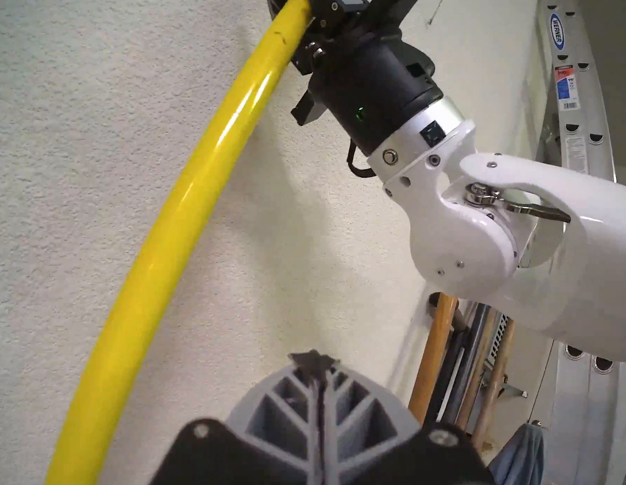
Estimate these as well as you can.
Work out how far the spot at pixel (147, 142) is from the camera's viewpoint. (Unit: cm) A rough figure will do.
Roughly 25 cm
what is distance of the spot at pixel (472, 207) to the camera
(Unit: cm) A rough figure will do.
Roughly 21 cm
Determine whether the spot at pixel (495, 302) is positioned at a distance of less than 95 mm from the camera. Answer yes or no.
No
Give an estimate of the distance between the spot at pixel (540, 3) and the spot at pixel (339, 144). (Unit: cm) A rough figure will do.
Roughly 136 cm
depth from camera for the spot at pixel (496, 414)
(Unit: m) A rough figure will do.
Roughly 2.36 m
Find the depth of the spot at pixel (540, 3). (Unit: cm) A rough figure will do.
Roughly 112 cm
